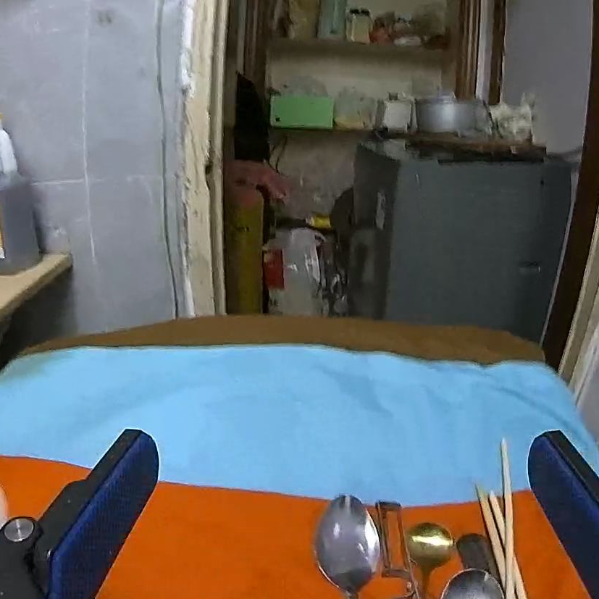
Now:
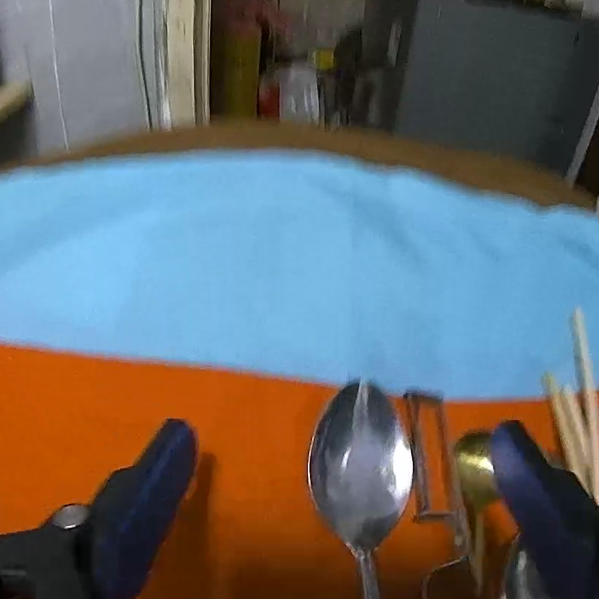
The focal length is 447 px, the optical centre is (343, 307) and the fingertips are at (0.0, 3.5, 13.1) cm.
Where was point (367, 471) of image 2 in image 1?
[350, 544]
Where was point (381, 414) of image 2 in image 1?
[356, 513]
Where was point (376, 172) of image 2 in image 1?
[359, 354]
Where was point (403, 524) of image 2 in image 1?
[375, 577]
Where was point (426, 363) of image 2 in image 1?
[391, 485]
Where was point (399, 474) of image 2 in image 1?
[371, 547]
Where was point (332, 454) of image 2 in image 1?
[327, 535]
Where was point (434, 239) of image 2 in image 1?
[402, 400]
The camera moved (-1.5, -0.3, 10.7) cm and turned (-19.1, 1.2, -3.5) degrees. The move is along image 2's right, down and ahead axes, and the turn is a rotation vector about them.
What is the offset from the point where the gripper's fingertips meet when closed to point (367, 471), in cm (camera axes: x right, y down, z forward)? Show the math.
In image 1: (350, 544)
Lens distortion: too large to triangulate
Depth by eye ≈ 13.6 cm
Right of the camera ≈ 0.7 cm
Down from the camera ≈ 5.3 cm
Offset = (right, down, depth) - fingertips = (0.7, 5.3, 13.6) - (0.0, 3.5, 13.1) = (0.7, 1.8, 0.5) cm
Would closing now pinch that exact spot? no
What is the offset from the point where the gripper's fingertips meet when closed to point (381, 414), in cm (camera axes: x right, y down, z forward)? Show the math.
In image 1: (356, 513)
Lens distortion: too large to triangulate
Depth by eye ≈ 14.8 cm
Right of the camera = (x - centre x) × depth / focal length = (381 - 343) × 14.8 / 447 = 1.3 cm
Down from the camera = (y - centre y) × depth / focal length = (414 - 307) × 14.8 / 447 = 3.5 cm
Offset = (right, down, depth) - fingertips = (1.3, 3.5, 14.8) - (0.0, 3.5, 13.1) = (1.3, 0.0, 1.7) cm
Would closing now pinch that exact spot? no
